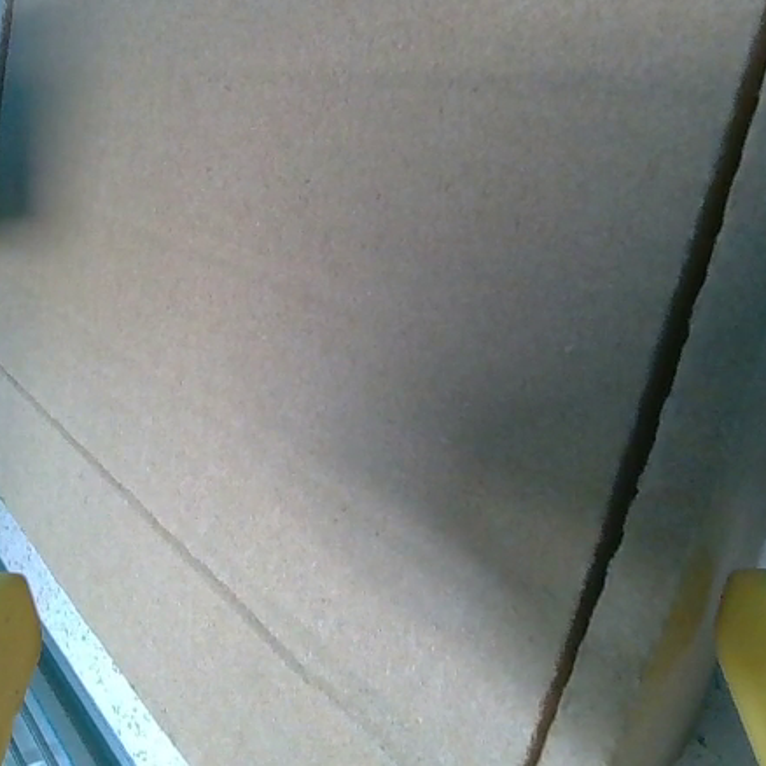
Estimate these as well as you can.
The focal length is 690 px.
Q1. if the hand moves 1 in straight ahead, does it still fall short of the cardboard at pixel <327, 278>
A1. yes

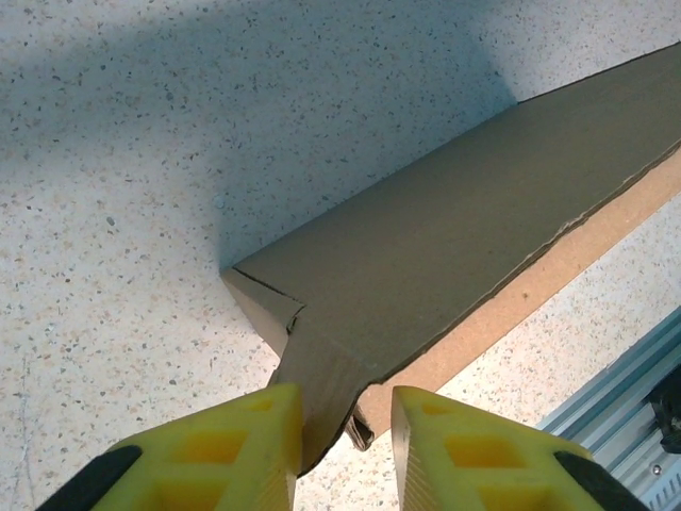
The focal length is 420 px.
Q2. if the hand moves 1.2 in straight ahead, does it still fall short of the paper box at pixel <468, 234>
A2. yes

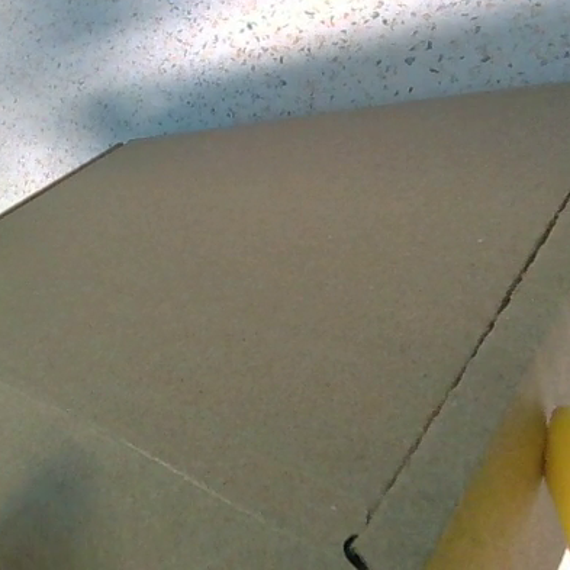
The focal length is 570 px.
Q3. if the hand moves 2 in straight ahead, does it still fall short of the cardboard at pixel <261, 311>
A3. no

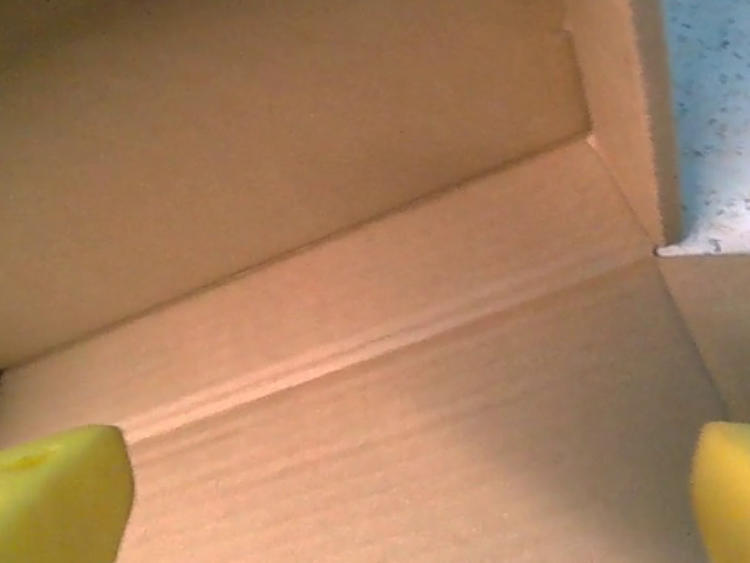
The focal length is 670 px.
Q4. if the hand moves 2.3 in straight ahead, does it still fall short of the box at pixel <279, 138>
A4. yes

